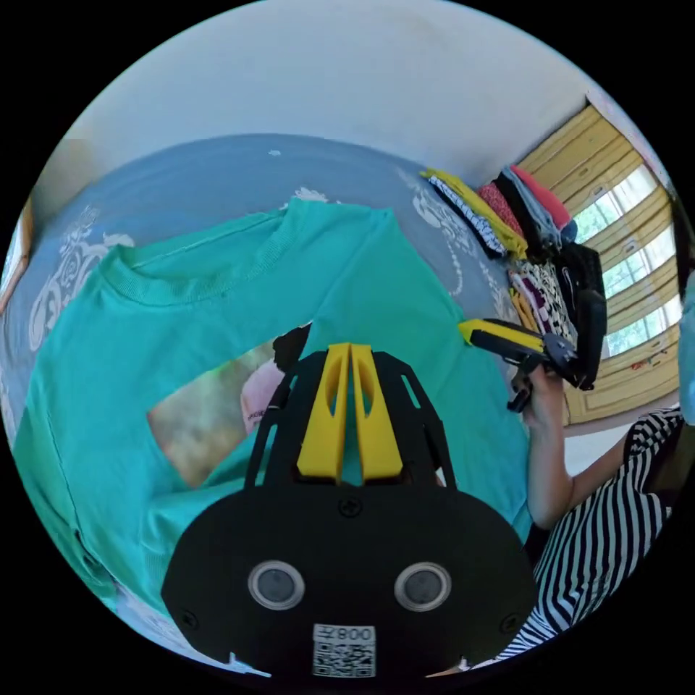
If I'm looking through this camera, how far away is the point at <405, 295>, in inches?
11.1 in.
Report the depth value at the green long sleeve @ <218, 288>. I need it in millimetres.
182 mm.
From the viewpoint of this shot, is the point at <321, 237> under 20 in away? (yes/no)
Yes.
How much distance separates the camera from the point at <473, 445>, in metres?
0.261 m.
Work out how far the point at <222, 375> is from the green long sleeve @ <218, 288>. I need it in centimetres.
9.3 cm.
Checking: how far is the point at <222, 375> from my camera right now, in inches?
6.5 in.
